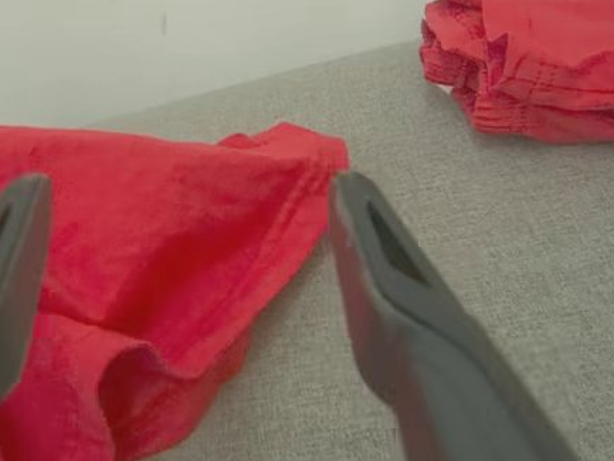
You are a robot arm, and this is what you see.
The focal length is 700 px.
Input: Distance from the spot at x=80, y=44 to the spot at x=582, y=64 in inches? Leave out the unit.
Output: 15.7
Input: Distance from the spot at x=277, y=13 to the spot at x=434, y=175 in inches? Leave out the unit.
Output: 11.4
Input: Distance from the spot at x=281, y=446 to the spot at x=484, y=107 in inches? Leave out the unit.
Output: 5.6
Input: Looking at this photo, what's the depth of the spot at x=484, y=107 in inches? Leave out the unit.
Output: 10.5
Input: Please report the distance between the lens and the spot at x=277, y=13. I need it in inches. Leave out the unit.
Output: 20.5
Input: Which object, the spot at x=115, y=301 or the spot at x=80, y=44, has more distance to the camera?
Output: spot at x=80, y=44
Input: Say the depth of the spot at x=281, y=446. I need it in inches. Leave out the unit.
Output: 8.1
